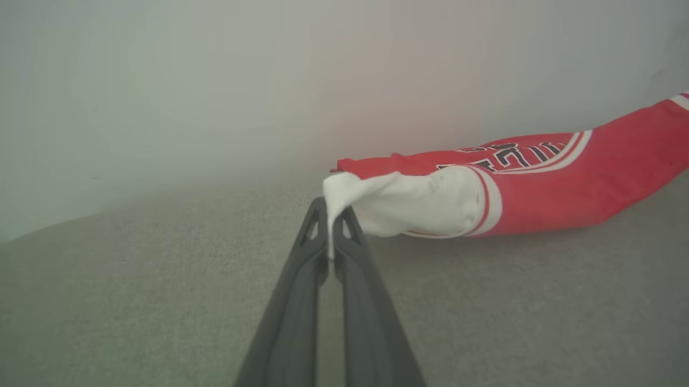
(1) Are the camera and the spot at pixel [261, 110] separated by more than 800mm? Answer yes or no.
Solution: No
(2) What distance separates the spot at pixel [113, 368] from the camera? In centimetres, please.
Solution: 15.5cm
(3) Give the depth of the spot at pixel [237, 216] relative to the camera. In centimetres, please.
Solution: 26.4cm
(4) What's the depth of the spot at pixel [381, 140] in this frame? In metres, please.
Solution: 0.457m
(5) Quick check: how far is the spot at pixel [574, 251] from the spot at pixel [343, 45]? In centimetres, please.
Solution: 34.4cm
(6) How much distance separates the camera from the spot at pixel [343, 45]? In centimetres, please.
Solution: 35.7cm
